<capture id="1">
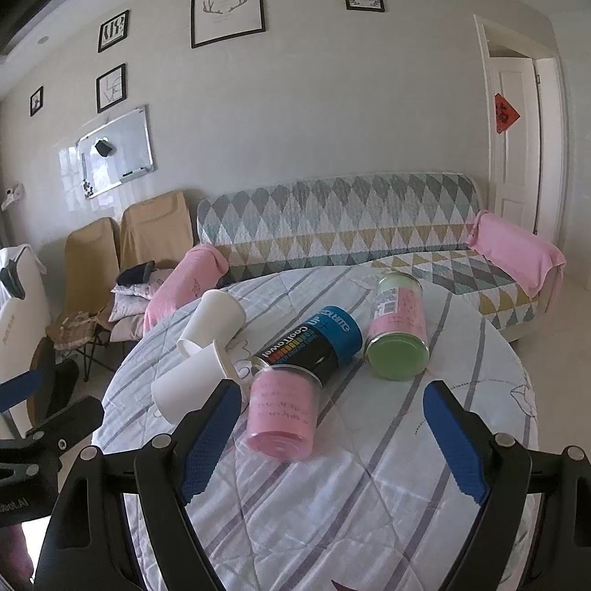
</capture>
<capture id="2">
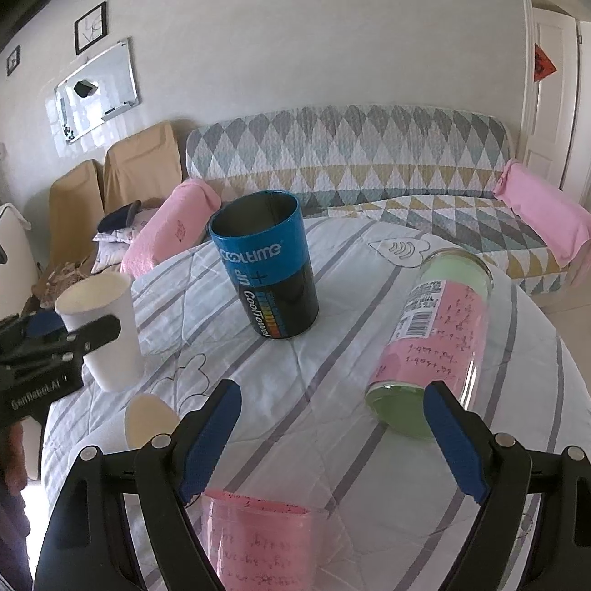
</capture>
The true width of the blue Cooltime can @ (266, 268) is 0.060 metres.
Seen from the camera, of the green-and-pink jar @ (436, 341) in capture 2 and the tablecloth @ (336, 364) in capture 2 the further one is the tablecloth.
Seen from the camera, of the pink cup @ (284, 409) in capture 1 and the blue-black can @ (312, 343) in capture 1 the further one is the blue-black can.
